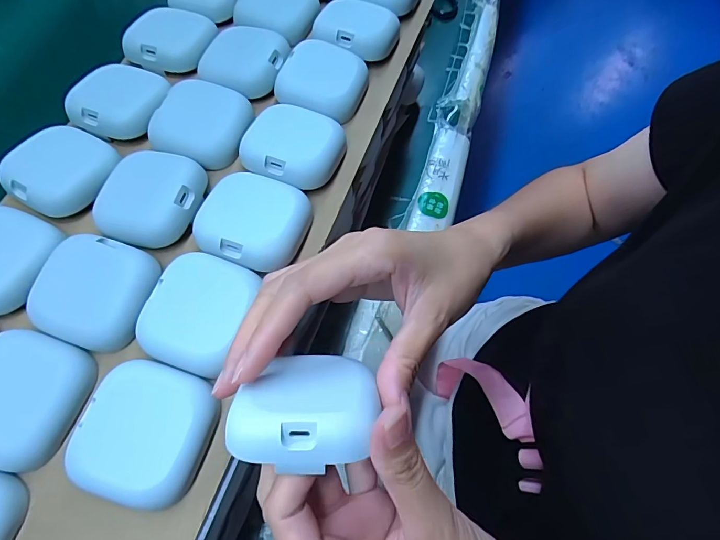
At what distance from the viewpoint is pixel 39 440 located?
208mm

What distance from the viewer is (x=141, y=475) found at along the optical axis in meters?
0.20

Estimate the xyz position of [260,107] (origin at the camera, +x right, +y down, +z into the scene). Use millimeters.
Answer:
(-78, -127, 317)

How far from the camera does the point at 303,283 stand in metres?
0.18

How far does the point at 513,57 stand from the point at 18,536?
1863 millimetres

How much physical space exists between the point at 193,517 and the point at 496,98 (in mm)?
1631

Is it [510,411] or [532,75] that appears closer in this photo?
[510,411]

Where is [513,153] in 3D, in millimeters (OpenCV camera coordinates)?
(587, -446, 1592)

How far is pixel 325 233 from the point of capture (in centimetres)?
27.7

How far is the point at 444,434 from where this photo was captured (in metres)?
0.48

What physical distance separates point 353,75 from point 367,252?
181mm

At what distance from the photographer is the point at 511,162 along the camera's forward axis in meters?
1.60

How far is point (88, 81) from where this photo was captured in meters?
0.29

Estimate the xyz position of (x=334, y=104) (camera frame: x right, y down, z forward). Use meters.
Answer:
(-0.019, -0.123, 0.302)

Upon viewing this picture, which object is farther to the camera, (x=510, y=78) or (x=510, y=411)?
(x=510, y=78)

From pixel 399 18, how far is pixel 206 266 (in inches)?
11.10

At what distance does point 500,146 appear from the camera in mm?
1570

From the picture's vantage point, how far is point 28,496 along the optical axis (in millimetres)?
205

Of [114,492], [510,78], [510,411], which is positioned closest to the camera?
[114,492]

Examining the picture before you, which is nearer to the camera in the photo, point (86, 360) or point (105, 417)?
point (105, 417)

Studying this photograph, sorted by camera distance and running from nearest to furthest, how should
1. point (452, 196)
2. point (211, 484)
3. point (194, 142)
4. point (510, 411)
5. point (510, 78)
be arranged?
1. point (211, 484)
2. point (194, 142)
3. point (510, 411)
4. point (452, 196)
5. point (510, 78)

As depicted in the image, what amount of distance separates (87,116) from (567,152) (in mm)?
1743

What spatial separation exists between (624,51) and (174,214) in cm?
198.3
